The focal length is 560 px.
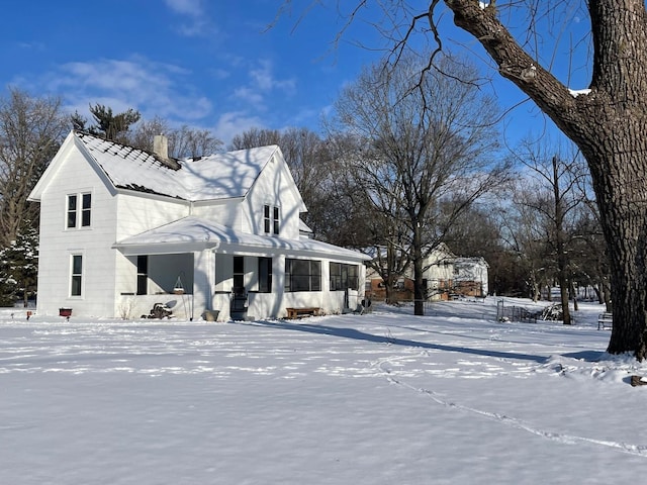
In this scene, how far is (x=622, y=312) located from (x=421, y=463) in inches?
209

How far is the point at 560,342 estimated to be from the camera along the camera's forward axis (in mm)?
13812

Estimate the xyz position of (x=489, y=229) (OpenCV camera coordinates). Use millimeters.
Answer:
(17893, -1360, 60094)

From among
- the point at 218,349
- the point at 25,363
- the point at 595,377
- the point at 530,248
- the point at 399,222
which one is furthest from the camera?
the point at 530,248

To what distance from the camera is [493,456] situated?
14.3 feet

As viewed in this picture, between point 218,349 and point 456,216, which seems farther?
point 456,216

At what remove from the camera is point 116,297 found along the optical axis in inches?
816

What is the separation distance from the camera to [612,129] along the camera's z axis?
7738 millimetres

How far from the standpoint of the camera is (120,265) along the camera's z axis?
20984 mm

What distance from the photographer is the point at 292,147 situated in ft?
169

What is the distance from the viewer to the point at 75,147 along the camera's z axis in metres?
22.5

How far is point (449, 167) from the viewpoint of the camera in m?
27.7

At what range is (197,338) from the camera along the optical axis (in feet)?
44.1

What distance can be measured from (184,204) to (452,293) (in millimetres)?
37103

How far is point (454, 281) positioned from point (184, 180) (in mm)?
41001

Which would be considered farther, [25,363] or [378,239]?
[378,239]

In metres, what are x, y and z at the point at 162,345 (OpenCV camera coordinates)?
(-3.48, 2.22, 12.06)

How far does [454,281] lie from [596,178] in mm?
53514

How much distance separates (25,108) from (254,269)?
26041mm

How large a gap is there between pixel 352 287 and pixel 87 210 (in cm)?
1397

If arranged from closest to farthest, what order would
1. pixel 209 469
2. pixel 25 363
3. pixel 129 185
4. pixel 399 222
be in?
pixel 209 469
pixel 25 363
pixel 129 185
pixel 399 222

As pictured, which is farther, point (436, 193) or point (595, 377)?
point (436, 193)

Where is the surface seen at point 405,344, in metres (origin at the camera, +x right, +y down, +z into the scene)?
(1.84, 2.27, 12.48)
